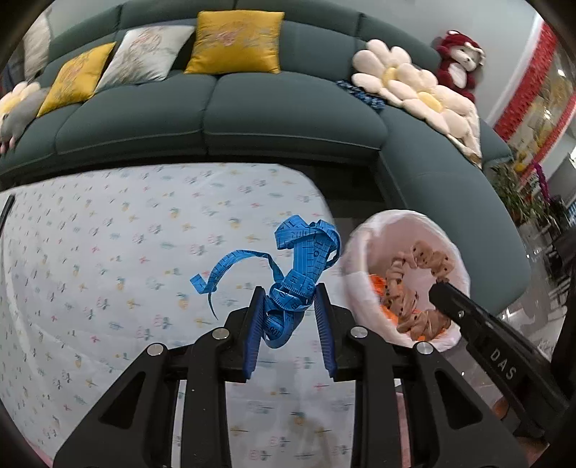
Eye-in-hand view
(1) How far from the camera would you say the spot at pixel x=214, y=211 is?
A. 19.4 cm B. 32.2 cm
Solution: B. 32.2 cm
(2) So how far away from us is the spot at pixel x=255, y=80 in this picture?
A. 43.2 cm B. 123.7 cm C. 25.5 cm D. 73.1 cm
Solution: D. 73.1 cm
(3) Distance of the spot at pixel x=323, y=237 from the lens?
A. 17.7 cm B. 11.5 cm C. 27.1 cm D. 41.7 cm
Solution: B. 11.5 cm
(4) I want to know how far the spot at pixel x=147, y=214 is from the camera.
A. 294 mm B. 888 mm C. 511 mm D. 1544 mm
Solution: A. 294 mm
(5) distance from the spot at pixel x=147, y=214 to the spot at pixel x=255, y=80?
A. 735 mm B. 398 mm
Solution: A. 735 mm
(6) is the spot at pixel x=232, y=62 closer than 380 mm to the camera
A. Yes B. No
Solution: B. No
